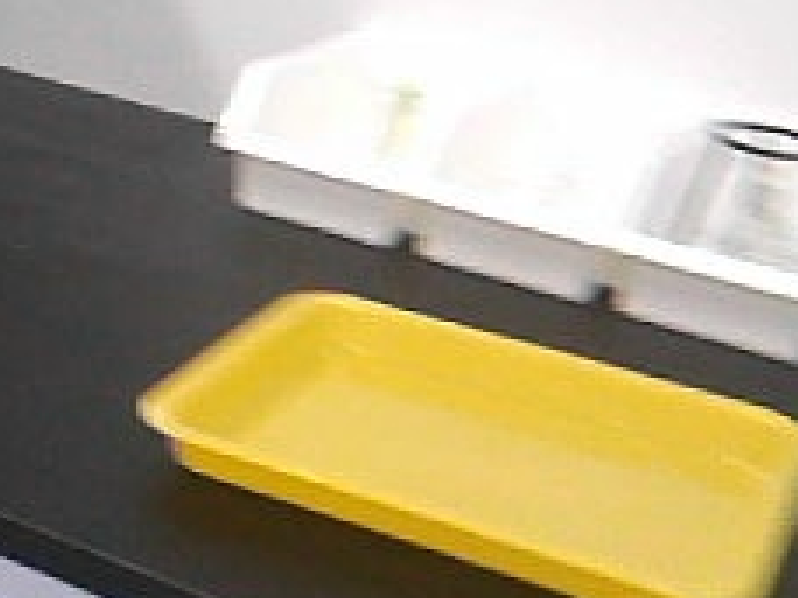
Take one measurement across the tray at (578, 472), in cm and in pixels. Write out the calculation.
True size ≈ 34.5 cm
Edges: (206, 348), (788, 542)
Size in the image = sqrt((788 - 206)^2 + (542 - 348)^2) = 613 px
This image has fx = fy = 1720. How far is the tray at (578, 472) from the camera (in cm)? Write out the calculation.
Depth = focal length * true size / size in the image = 1720 * 34.5 / 613 = 96.8 cm
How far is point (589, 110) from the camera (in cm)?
143.9
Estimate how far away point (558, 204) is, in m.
1.450
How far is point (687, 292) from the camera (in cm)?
122.5
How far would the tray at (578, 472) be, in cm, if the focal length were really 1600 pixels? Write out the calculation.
Depth = focal length * true size / size in the image = 1600 * 34.5 / 613 = 90.0 cm
